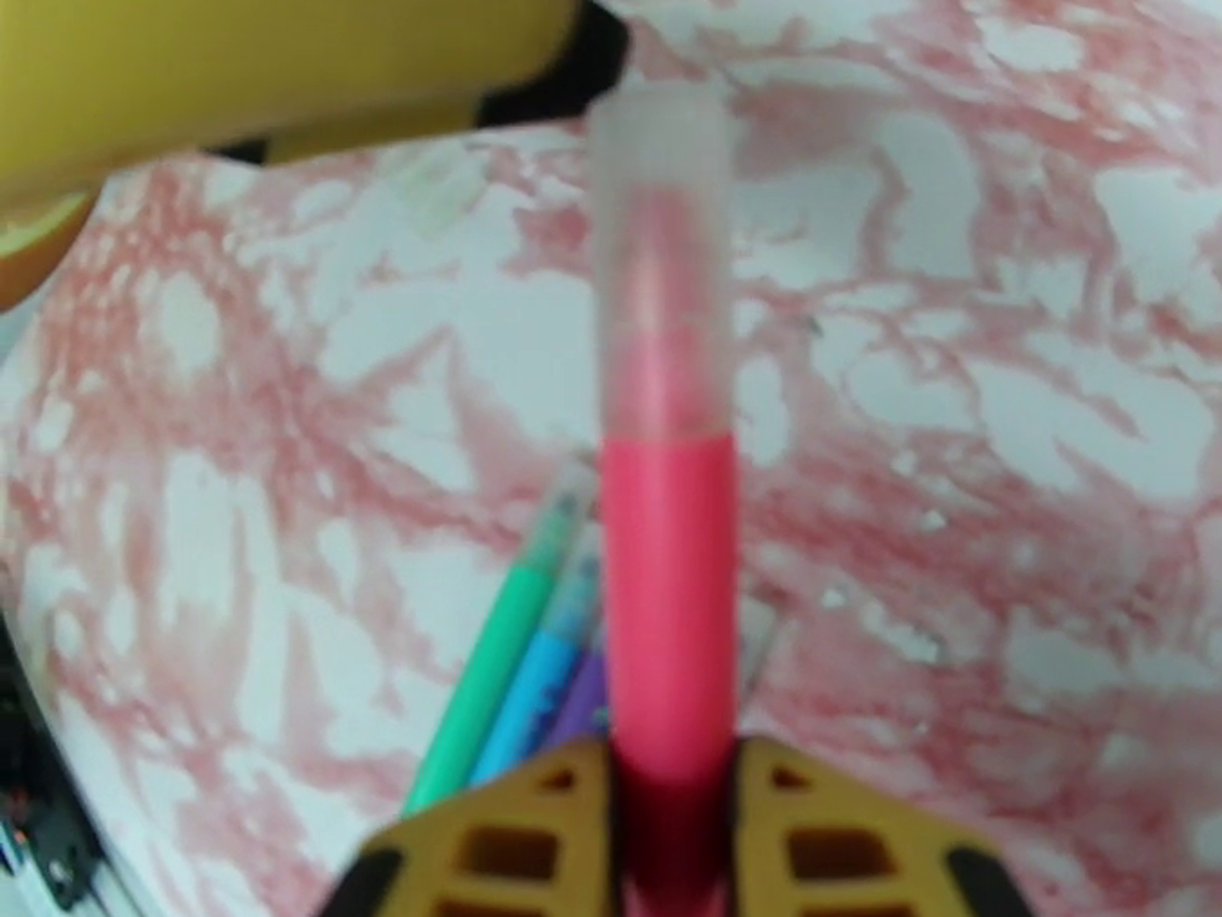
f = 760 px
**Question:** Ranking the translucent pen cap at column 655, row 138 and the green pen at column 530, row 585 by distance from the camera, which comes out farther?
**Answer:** green pen

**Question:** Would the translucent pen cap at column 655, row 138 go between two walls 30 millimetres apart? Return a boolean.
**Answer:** true

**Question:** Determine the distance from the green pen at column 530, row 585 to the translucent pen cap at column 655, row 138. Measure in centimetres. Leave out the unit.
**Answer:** 16.5

